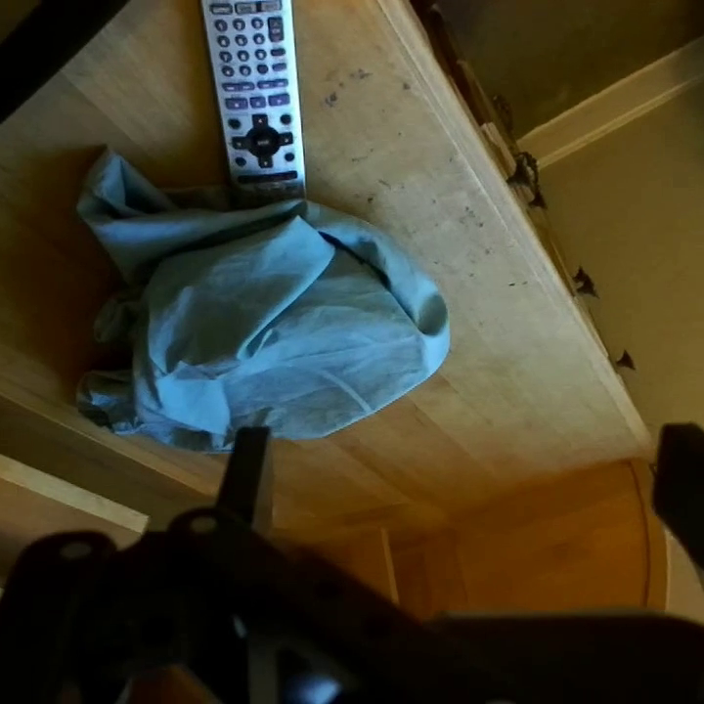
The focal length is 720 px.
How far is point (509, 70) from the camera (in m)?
1.311
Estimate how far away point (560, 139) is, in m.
1.388
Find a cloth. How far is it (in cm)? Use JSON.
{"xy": [289, 323], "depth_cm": 48.0}
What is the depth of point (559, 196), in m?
1.348
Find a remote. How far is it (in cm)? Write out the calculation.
Location: (261, 99)
Endpoints: (216, 101), (298, 94)
Span in the image = √((298 − 216)² + (101 − 94)²) = 82 px
Real span ≈ 5.0 cm
Distance = focal length × real span ÷ span in the image = 720 × 5.0 ÷ 82 = 43.9 cm
